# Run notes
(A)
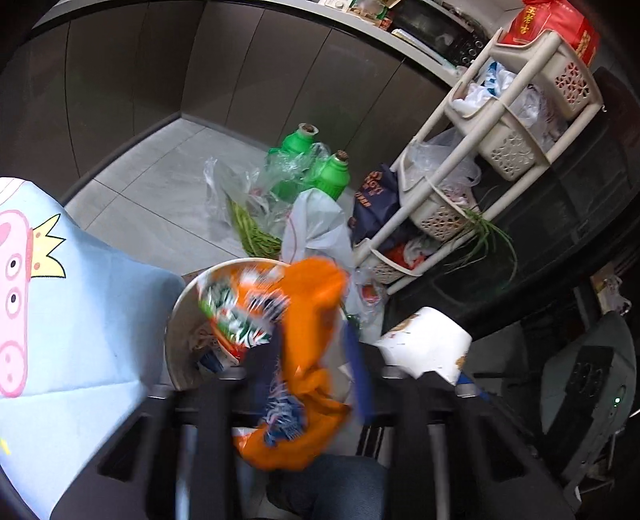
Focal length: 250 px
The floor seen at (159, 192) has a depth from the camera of 30.8in.
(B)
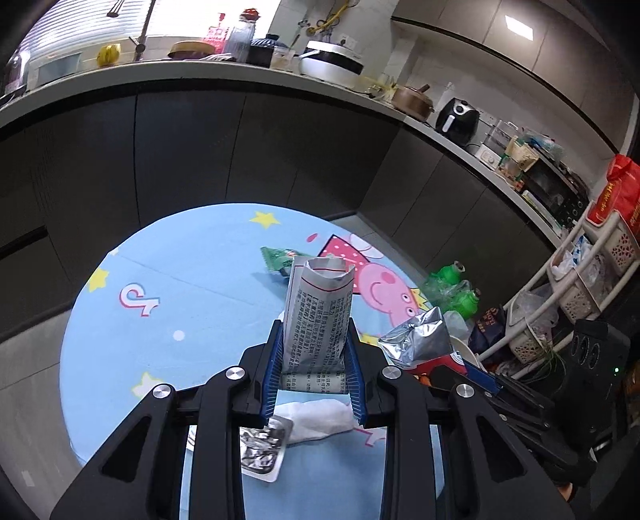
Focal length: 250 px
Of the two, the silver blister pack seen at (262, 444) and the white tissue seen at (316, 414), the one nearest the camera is the silver blister pack.
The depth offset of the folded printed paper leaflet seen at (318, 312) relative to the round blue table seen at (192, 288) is -7.3in.
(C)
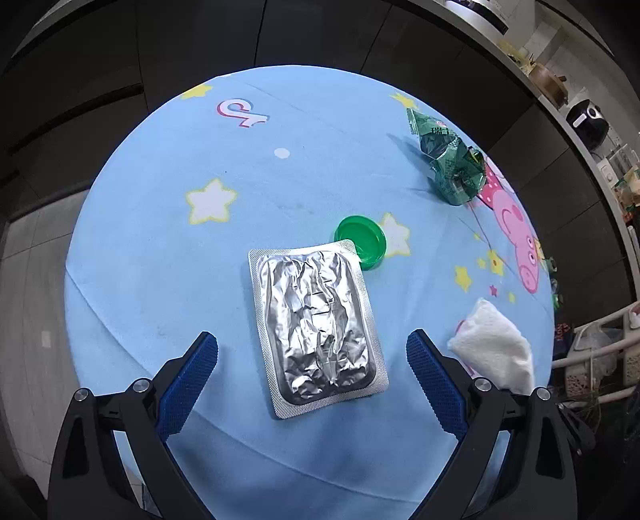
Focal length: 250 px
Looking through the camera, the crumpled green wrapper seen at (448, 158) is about 7.3in away.
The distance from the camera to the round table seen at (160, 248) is 5.3in.
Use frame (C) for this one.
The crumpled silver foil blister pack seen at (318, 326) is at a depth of 5.0in.
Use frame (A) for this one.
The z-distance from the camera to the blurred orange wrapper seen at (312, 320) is 4.5in.
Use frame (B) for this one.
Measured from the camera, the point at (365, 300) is 14.4in away.
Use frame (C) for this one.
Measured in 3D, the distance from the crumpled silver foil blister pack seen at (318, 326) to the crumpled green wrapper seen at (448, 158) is 7.4in.
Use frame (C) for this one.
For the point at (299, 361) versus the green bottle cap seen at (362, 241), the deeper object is the green bottle cap seen at (362, 241).
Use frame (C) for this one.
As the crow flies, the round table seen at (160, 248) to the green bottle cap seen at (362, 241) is 5.4in.
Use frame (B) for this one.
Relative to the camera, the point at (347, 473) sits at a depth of 7.4in.
